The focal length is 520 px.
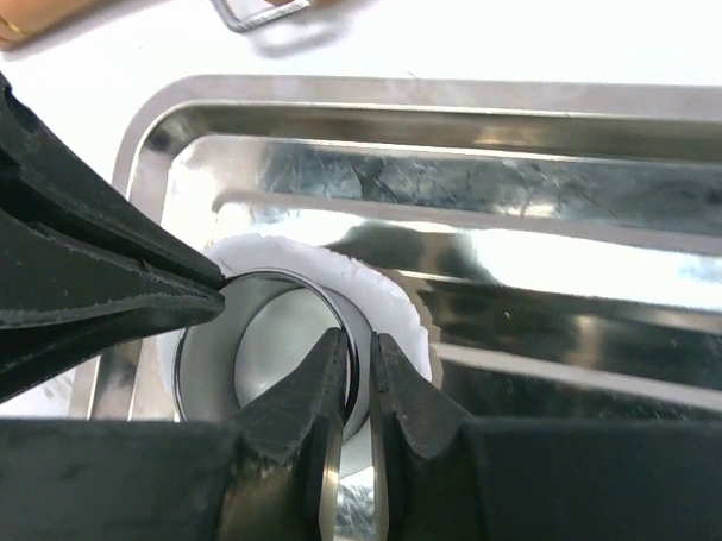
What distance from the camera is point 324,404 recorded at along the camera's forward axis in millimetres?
93

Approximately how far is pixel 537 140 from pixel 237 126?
11.1 centimetres

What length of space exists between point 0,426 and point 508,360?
14.7 cm

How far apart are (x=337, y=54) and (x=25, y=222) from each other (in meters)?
0.133

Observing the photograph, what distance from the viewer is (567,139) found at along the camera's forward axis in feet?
0.532

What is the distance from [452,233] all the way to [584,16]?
81 mm

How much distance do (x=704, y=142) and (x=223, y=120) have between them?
16.6cm

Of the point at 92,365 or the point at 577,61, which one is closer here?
the point at 577,61

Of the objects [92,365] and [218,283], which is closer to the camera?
[218,283]

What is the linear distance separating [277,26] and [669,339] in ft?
0.570

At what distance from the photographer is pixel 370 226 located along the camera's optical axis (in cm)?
18.0

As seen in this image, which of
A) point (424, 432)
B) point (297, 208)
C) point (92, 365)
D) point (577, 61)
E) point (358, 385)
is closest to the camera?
point (424, 432)

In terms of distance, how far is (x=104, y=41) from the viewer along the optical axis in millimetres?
224

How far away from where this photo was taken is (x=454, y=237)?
0.561 ft

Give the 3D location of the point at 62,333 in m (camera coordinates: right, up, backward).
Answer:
(-0.066, -0.014, -0.114)

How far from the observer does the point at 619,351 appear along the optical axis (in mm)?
150

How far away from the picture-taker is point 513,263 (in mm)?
163

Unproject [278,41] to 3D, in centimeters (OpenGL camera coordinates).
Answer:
(-3.1, 8.8, -19.7)

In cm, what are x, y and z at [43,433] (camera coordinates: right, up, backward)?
(-2.0, -1.0, -3.3)

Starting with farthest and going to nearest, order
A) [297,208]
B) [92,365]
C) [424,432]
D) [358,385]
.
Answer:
[92,365] → [297,208] → [358,385] → [424,432]

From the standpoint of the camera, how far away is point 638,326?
14.9 centimetres

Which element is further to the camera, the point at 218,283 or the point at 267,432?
the point at 218,283

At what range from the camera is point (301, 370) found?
4.05 inches
